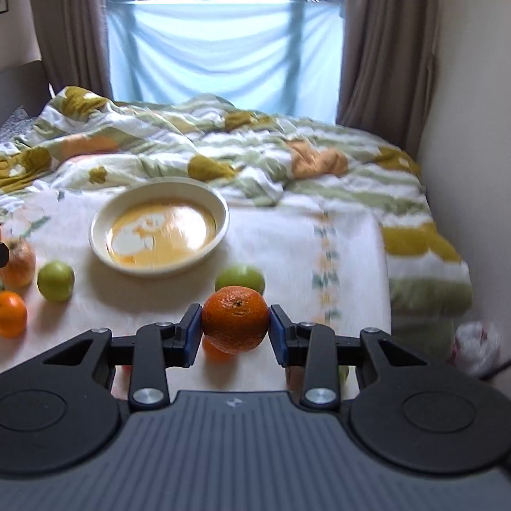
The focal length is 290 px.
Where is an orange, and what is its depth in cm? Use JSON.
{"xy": [7, 313], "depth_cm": 25.9}
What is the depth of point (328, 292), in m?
0.340
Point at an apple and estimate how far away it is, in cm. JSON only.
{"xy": [19, 261], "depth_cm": 30.6}
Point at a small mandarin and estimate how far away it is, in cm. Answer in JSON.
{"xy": [235, 318], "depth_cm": 12.3}
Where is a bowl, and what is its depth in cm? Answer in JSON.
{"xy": [100, 236], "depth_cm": 38.0}
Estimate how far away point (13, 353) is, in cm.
26.0
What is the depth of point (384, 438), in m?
0.039
